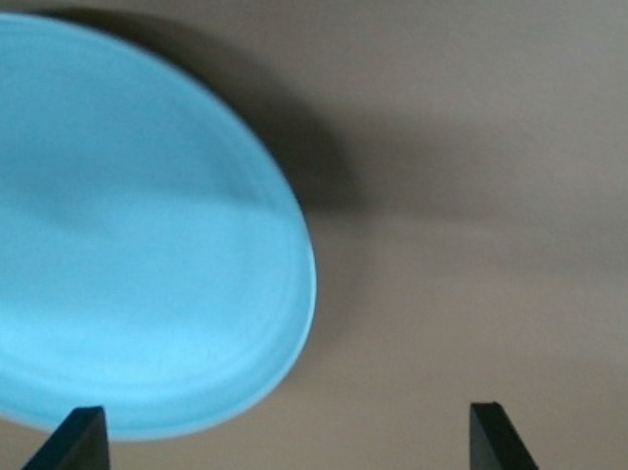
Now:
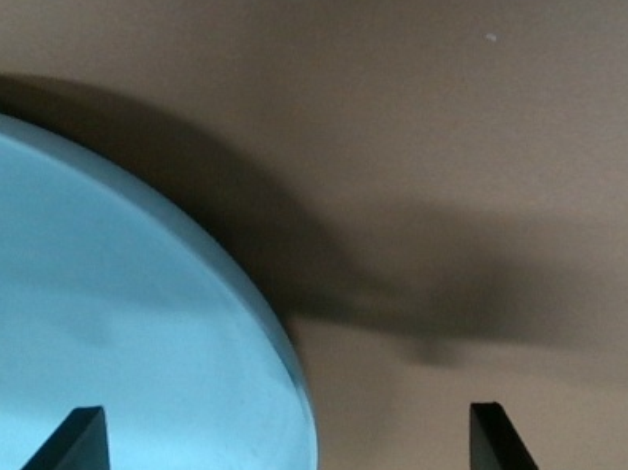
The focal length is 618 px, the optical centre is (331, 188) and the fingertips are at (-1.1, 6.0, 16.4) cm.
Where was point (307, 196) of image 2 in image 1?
[314, 104]
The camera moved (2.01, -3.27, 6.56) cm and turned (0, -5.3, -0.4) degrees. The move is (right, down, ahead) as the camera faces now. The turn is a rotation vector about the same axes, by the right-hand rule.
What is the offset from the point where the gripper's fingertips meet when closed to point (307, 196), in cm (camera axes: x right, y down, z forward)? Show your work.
Match in image 1: (314, 104)
Lens distortion: small
With the camera's turn undone = (314, 104) rotated by (0, 5.3, 0.4) degrees = (372, 104)
Shift in y = 104 - 196 = -92 px
Pixels from centre = 104 - 188 = -84 px
Depth = (focal length * move down - pixels from centre * move ahead) / shift = (618 * (-3.27) - (-84) * 6.56) / (-92) = (-2020.86 - (-551.04)) / (-92) = -1469.82 / (-92) = 16.0 cm
Right of the camera = (x - centre x) * depth / focal length = (307 - 331) * 16.0 / 618 = -0.6 cm
Down from the camera = (y - centre y) * depth / focal length = (196 - 188) * 16.0 / 618 = 0.2 cm
Offset = (right, down, depth) - fingertips = (-0.6, 0.2, 16.0) - (-1.1, 6.0, 16.4) = (0.5, -5.8, -0.4) cm
Between the fingers? no
